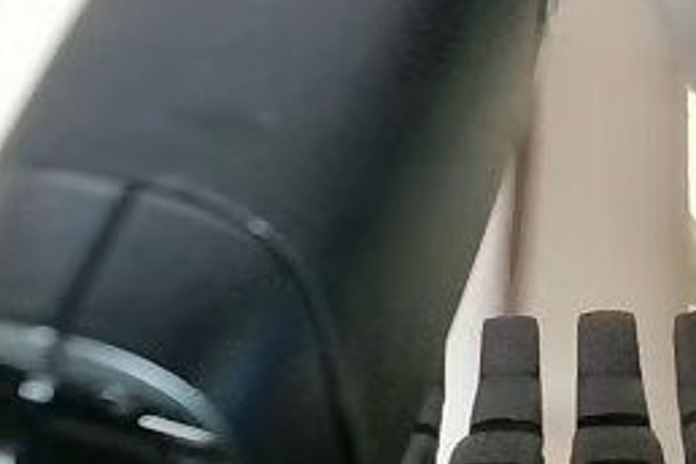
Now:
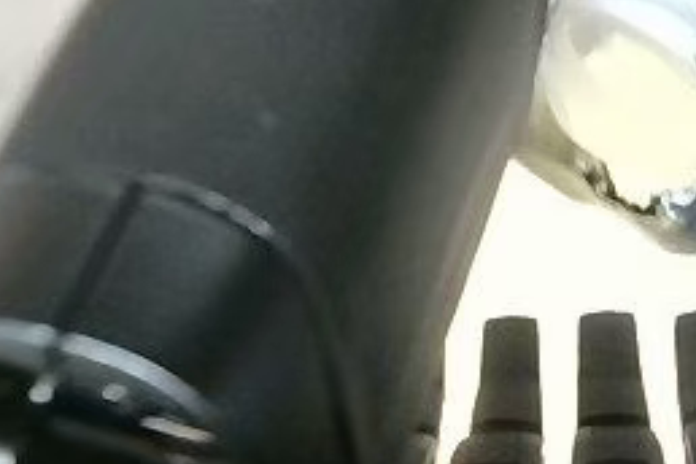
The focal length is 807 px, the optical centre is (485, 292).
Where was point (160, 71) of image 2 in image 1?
on the gripper
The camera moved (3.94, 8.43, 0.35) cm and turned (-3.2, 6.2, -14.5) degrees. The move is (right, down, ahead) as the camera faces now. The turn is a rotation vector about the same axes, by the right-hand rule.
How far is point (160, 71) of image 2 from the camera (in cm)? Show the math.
Match in image 1: it moves with the camera, so can't triangulate
Depth: about 6.0 cm
